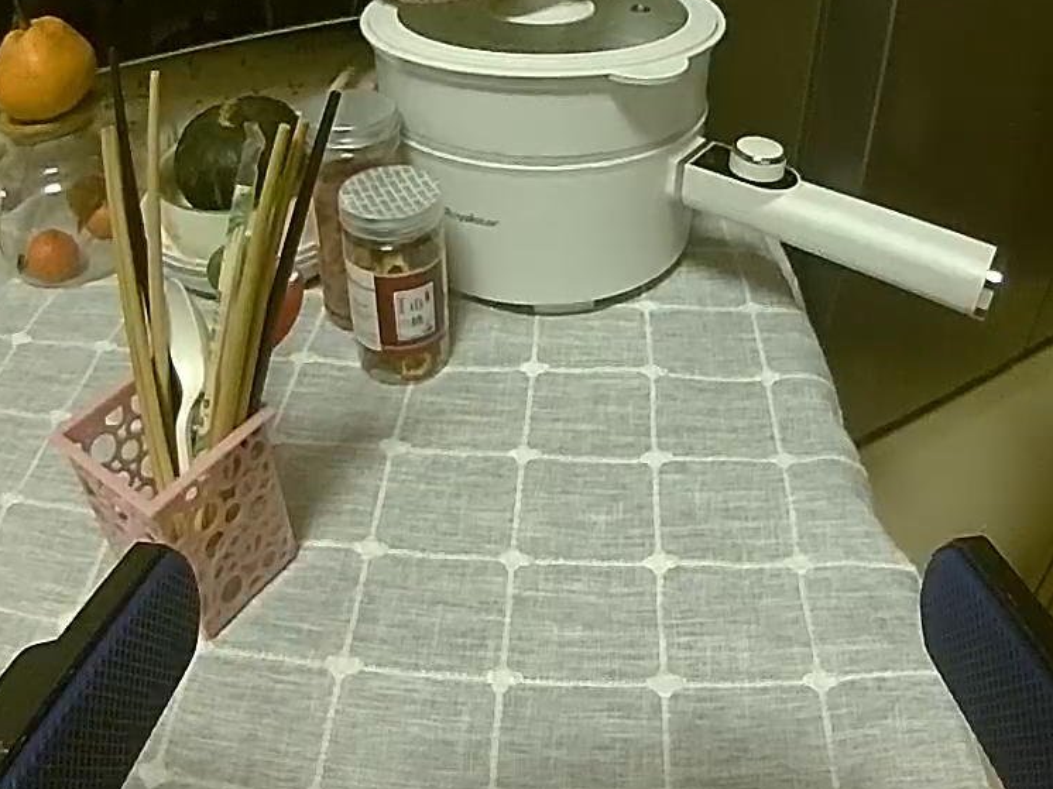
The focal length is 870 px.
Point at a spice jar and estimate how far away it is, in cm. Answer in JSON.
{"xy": [388, 208], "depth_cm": 45.3}
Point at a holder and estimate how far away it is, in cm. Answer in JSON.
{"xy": [223, 514], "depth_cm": 34.6}
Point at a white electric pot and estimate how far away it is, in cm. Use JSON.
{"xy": [554, 113], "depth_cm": 47.1}
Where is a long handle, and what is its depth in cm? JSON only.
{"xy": [906, 253], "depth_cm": 46.3}
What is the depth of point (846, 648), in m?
0.365
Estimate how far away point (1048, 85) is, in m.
0.702
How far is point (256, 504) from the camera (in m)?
0.365
